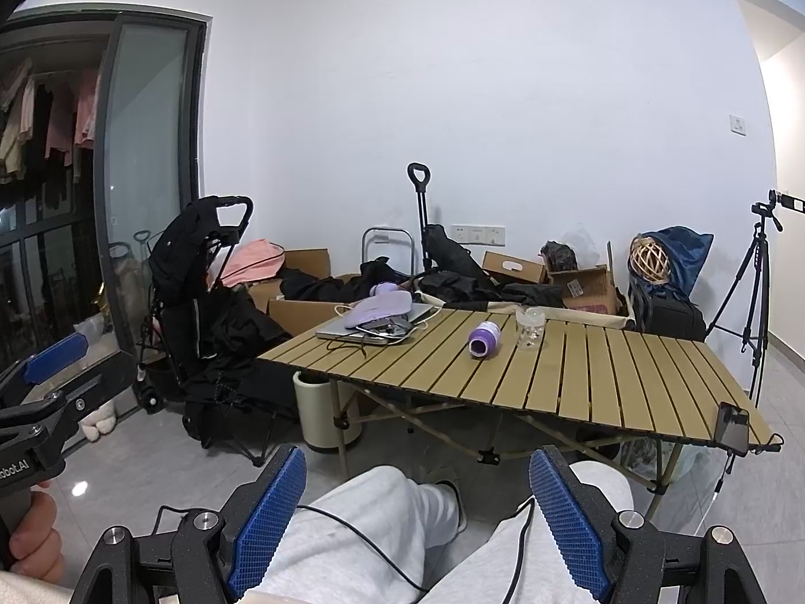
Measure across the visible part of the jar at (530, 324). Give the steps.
Physical size ≈ 9.6 cm
Endpoints: (530, 308), (530, 349)
Apparent size = 349 − 308 = 41 px
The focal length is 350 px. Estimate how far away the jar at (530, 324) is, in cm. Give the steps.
Depth = focal length × physical size / apparent size = 350 × 9.6 / 41 = 82.0 cm
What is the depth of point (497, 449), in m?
0.80
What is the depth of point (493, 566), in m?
0.29
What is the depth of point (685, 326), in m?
0.94
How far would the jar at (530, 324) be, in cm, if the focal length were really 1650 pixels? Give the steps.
Depth = focal length × physical size / apparent size = 1650 × 9.6 / 41 = 386.3 cm
